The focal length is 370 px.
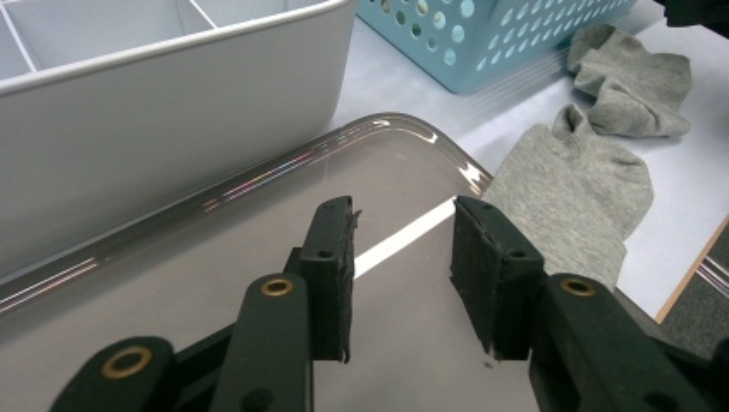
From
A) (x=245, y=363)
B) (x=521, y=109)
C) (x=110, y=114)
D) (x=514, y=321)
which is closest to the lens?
(x=245, y=363)

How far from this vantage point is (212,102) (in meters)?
0.131

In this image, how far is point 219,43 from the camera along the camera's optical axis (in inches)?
4.49

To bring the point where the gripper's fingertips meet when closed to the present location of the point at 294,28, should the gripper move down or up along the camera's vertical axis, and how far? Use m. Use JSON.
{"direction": "up", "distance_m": 0.069}

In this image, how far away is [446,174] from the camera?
0.200 m

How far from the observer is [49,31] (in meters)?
0.149

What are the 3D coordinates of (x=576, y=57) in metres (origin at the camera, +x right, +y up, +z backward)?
(0.164, 0.115, -0.287)

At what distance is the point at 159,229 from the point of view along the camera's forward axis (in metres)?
0.154

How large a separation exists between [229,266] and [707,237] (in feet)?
0.832

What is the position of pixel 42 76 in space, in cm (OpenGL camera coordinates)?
(-7.9, 3.2, -9.1)

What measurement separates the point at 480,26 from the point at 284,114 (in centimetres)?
11.8

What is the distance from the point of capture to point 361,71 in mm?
240

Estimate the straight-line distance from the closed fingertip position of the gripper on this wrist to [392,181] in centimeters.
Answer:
8.1

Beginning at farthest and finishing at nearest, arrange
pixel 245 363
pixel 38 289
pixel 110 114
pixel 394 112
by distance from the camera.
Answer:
pixel 394 112
pixel 38 289
pixel 110 114
pixel 245 363

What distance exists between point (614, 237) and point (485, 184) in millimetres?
68

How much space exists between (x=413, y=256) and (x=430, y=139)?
74 millimetres

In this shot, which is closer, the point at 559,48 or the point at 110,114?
the point at 110,114

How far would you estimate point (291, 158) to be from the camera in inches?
7.31

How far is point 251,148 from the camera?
0.166 meters

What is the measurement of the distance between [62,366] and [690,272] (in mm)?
279

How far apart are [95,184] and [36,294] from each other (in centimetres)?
4.8

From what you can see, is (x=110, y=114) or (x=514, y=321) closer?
(x=514, y=321)

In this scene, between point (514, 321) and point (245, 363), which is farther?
point (514, 321)

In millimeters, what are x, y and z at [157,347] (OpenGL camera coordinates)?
(-32, -22, -56)

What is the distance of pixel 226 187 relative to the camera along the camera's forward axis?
0.169 m

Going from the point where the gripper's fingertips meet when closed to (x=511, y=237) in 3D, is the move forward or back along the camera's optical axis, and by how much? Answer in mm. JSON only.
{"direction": "back", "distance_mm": 33}

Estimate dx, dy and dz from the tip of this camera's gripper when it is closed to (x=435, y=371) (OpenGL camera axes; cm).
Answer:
(1.7, -5.6, -3.0)
